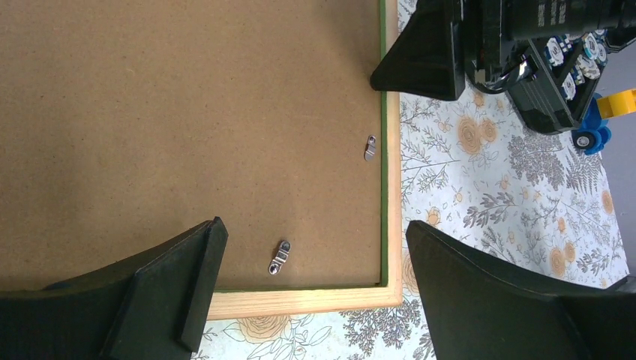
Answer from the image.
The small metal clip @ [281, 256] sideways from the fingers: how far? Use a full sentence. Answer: Compared with the fingertips, the small metal clip @ [281, 256] sits off to the side by 0.023 m to the left.
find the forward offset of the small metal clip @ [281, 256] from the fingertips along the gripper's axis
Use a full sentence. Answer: The small metal clip @ [281, 256] lies ahead of the gripper tips, along the gripper axis, by 0.018 m.
